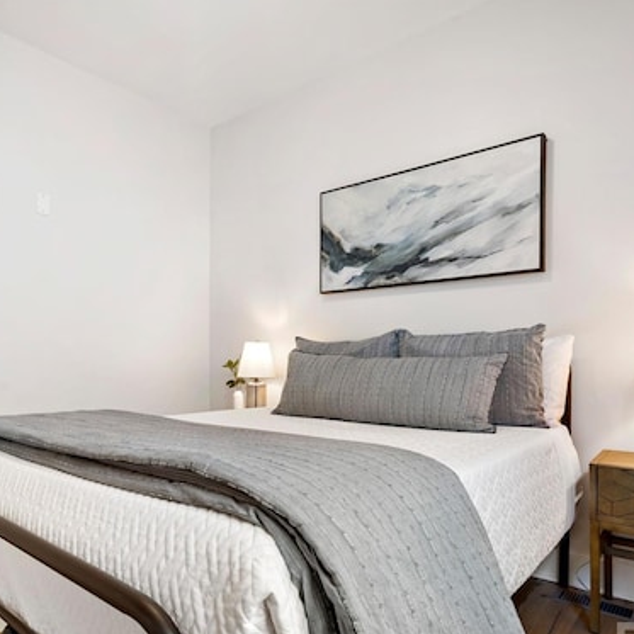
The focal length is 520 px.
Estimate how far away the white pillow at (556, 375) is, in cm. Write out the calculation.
Endpoints: (558, 335), (553, 427)
Actual size ≈ 37.2 cm
Apparent size = √((558 − 553)² + (427 − 335)²) = 92 px
Depth = focal length × actual size / apparent size = 520 × 37.2 / 92 = 210.3 cm
